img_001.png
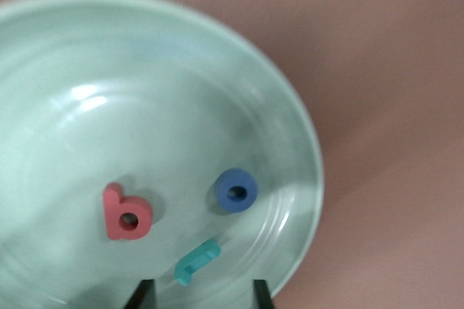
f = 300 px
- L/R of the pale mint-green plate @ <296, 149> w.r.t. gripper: Right
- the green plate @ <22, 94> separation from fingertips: 13.2 cm
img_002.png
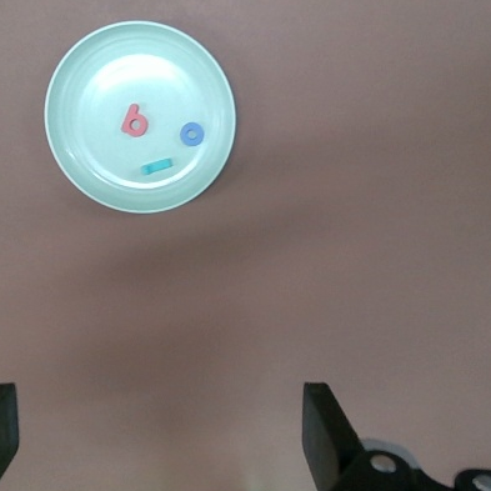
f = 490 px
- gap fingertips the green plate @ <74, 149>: 39.4 cm
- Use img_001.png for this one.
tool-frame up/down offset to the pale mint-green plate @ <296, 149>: Up 8.0 cm
